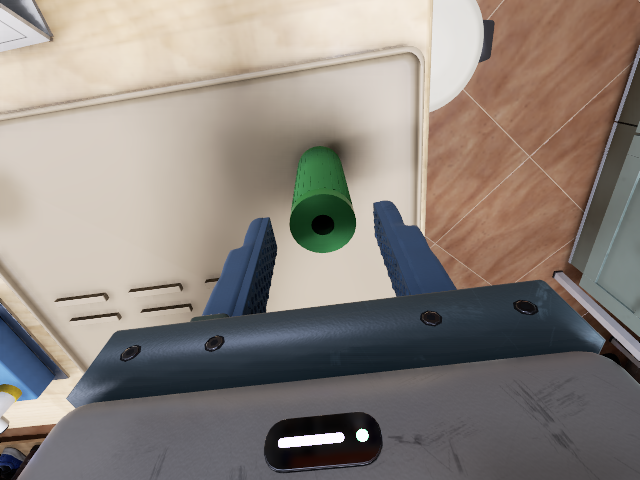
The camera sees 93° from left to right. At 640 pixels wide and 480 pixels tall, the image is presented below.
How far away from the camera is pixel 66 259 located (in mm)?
295

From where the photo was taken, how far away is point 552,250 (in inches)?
52.84

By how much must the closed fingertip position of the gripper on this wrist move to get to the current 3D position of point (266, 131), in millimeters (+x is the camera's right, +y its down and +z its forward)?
(-43, -77, 74)

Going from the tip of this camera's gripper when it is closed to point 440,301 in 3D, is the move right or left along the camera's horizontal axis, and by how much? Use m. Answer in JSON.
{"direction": "right", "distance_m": 0.027}

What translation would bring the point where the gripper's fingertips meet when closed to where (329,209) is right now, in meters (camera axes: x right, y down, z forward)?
(0.003, -0.009, -0.001)

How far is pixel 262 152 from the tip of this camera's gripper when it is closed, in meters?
0.114

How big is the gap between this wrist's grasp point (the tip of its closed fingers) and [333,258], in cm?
13.8

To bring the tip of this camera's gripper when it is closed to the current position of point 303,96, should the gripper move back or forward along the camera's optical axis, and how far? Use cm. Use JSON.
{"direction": "forward", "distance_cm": 6.1}

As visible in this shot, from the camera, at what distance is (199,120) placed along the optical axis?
0.763 feet

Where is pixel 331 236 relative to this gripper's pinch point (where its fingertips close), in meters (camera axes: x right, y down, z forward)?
(0.005, 0.006, 0.007)

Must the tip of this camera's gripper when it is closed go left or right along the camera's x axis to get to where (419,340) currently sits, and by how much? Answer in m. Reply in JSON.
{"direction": "right", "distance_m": 0.019}

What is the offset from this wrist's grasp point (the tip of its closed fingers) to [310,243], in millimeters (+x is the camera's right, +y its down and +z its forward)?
(-7, 9, 9)

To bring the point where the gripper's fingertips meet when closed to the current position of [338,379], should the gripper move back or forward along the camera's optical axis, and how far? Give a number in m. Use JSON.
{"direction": "back", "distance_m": 0.104}

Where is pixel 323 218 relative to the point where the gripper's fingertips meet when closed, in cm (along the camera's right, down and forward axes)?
(0.0, -0.6, 2.4)

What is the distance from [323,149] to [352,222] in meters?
0.093

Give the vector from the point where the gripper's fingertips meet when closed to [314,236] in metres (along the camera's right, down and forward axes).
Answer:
(-0.005, 0.006, 0.007)

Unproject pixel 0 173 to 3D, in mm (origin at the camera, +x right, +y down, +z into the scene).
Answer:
(-261, -54, 251)

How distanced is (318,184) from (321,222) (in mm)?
24

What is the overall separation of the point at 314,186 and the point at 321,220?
2.5 cm

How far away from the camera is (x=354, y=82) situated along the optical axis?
0.725ft
